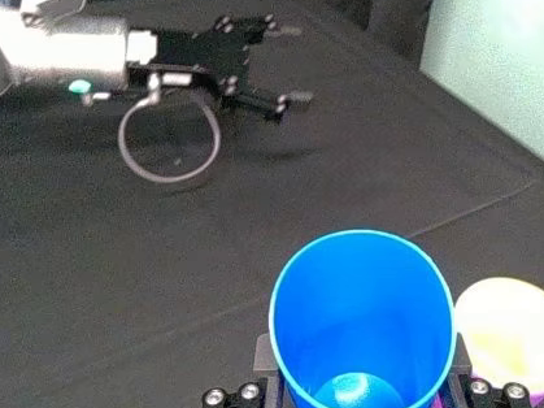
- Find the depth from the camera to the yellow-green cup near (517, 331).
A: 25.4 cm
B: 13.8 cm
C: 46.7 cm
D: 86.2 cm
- A
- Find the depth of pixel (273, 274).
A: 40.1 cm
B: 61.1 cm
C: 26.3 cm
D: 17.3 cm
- A
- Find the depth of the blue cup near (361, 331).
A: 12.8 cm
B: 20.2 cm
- B
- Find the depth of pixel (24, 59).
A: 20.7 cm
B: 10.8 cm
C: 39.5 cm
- C
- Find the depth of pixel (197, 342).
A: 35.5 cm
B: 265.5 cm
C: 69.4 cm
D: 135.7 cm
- A
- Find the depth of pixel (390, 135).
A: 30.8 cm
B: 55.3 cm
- B
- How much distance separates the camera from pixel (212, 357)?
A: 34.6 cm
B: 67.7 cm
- A
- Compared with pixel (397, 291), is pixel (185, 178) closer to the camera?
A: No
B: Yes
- A
